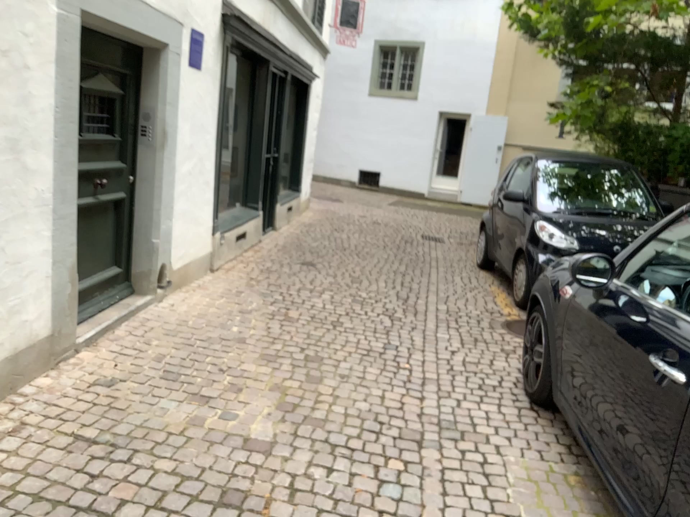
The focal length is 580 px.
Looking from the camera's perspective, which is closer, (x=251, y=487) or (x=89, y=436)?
(x=251, y=487)

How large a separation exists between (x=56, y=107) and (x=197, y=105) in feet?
6.73

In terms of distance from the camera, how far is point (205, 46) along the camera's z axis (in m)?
4.76

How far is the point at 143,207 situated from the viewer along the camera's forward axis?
425 cm

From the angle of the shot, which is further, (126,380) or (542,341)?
(542,341)

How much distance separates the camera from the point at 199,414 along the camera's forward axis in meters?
2.83

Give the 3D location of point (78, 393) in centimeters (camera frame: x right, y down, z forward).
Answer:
(-129, 66, 285)

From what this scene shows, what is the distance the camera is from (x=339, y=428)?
2895 mm

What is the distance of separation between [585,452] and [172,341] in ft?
8.03

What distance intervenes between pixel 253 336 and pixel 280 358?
0.39 meters

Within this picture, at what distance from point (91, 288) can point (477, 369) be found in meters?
2.61

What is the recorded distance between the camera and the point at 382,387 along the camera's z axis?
3443 mm

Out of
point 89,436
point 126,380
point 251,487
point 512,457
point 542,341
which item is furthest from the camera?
point 542,341

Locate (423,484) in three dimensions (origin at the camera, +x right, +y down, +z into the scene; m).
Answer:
(0.36, 0.98, 2.51)

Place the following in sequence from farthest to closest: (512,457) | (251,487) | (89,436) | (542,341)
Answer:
1. (542,341)
2. (512,457)
3. (89,436)
4. (251,487)

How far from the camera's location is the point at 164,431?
2639mm

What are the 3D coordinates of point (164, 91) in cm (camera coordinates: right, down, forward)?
(-128, -123, 424)

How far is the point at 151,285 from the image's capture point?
14.6ft

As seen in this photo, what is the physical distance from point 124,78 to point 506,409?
10.6 ft

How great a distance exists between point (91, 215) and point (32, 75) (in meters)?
1.20

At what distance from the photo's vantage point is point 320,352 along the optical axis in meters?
3.85

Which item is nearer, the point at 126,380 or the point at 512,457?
the point at 512,457

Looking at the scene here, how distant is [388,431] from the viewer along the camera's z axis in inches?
116
